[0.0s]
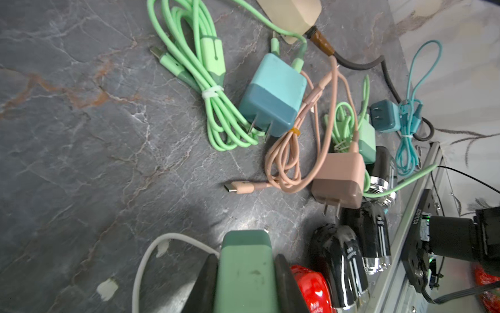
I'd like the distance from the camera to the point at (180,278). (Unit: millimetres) approx. 113 mm
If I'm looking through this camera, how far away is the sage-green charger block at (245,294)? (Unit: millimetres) approx. 73 mm
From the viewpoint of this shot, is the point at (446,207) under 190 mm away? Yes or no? no
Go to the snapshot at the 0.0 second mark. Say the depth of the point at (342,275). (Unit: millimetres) approx. 160 mm
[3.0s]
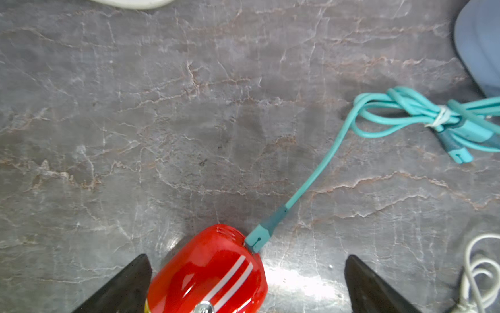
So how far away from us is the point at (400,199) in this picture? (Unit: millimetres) approx. 136 mm
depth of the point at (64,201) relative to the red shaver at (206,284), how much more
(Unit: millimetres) approx. 24 mm
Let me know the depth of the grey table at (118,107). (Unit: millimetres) approx. 120 mm
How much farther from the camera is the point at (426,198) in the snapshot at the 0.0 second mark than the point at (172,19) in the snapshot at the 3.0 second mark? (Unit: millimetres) 257 mm
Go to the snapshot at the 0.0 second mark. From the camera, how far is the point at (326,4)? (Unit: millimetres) approx. 268 mm
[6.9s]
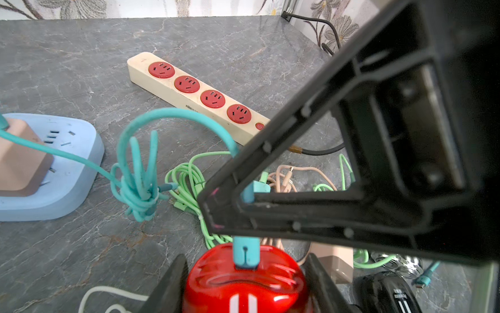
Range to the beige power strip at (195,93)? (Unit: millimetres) approx. 279 mm
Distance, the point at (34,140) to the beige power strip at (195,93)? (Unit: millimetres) approx. 175 mm
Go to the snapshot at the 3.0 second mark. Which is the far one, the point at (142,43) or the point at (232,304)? the point at (142,43)
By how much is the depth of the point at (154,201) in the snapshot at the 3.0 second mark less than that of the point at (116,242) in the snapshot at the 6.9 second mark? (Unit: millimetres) 53 mm
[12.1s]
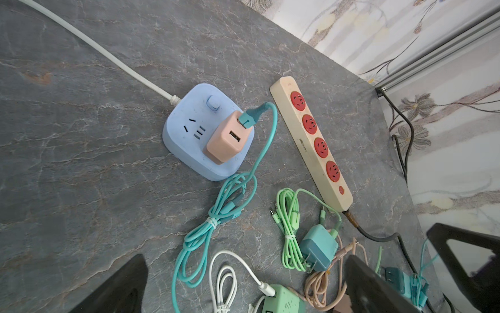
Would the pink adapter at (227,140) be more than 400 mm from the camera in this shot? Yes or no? no
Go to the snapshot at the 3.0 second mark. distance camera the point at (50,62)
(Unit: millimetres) approx. 116 mm
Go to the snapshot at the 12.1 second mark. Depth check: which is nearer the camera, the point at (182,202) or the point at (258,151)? the point at (182,202)
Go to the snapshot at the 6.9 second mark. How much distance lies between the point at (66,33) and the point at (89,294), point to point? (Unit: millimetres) approx. 382 mm
